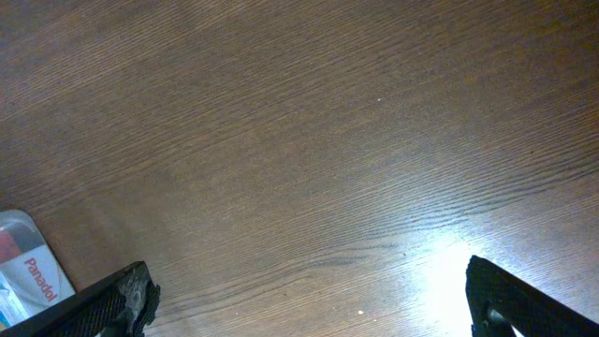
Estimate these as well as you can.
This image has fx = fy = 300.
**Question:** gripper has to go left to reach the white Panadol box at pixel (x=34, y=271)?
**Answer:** yes

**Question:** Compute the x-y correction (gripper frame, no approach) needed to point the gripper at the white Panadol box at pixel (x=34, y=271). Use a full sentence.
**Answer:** To line the gripper up with the white Panadol box at pixel (x=34, y=271) in its own frame, it should move 26.0 centimetres to the left and 14.6 centimetres down.

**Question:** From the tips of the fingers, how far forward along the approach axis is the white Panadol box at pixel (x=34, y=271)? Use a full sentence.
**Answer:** The forward distance from the fingertips along the gripper's axis to the white Panadol box at pixel (x=34, y=271) is 15.4 centimetres.

